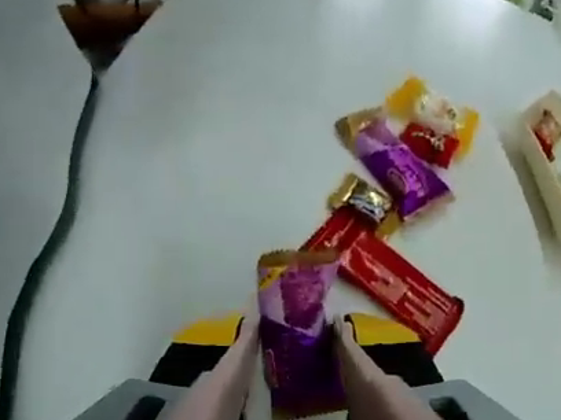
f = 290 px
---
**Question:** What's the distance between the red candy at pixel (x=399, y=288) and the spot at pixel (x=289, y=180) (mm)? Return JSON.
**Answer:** {"result_mm": 91}

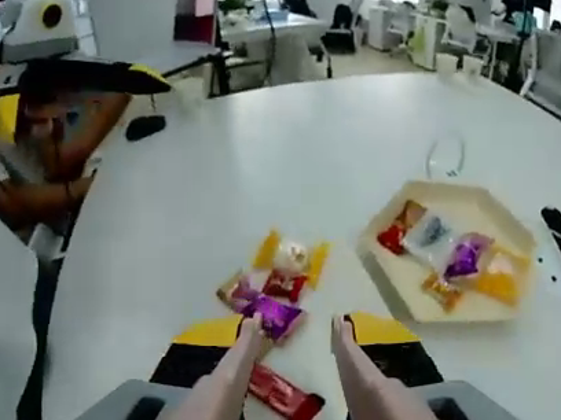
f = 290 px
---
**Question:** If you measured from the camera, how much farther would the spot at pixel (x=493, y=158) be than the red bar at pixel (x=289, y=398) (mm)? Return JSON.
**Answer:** {"result_mm": 221}

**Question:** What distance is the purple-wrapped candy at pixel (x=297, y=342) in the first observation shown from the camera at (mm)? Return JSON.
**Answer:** {"result_mm": 115}

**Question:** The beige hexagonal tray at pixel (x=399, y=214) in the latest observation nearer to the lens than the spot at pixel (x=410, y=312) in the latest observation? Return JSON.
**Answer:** {"result": false}

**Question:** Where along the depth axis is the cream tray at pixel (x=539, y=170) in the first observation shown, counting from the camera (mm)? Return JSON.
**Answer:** {"result_mm": 159}

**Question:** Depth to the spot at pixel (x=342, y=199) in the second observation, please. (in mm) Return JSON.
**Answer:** {"result_mm": 379}

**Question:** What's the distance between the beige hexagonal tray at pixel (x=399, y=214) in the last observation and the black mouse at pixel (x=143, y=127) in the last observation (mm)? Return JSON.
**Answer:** {"result_mm": 545}

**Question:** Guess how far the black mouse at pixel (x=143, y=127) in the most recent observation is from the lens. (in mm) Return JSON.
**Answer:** {"result_mm": 575}

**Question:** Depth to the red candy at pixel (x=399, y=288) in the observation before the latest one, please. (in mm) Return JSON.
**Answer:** {"result_mm": 134}

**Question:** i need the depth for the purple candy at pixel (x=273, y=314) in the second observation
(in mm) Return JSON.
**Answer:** {"result_mm": 254}

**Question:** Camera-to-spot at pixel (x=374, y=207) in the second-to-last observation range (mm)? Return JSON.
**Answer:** {"result_mm": 161}

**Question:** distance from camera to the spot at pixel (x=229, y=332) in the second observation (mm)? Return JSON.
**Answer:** {"result_mm": 94}

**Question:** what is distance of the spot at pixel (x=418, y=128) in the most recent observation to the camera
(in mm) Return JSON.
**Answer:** {"result_mm": 511}

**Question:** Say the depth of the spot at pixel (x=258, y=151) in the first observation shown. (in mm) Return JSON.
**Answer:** {"result_mm": 190}

